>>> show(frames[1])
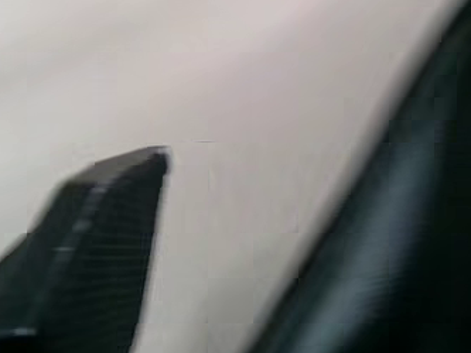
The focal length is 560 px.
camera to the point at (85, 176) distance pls 3.2 inches
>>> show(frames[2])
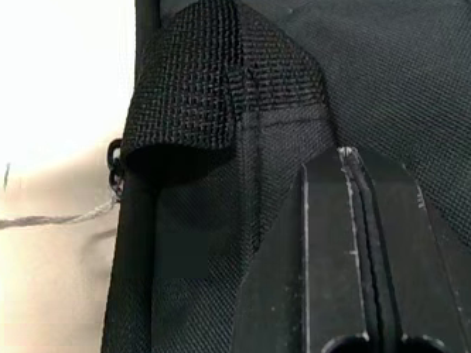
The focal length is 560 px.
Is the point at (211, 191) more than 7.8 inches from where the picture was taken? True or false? False
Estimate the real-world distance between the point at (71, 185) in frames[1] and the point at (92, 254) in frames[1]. 0.5 inches
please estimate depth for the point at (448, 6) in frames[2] 4.5 inches
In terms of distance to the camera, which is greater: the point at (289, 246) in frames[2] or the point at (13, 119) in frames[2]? The point at (13, 119) in frames[2]
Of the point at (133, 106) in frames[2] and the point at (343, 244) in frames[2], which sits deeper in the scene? The point at (133, 106) in frames[2]
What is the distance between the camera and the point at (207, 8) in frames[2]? 5.1 inches
